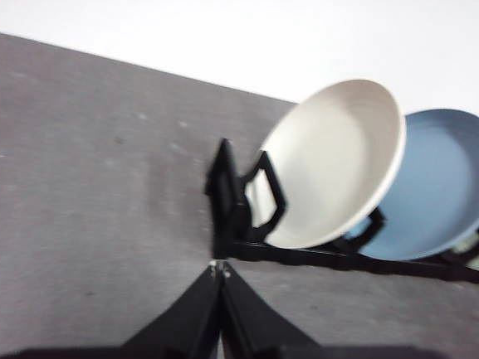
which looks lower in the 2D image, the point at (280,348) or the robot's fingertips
the point at (280,348)
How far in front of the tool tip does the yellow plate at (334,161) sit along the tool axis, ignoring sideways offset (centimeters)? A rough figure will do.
roughly 29 centimeters
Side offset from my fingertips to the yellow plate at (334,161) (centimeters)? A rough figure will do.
13 centimeters to the right
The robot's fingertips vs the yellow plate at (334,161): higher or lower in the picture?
lower
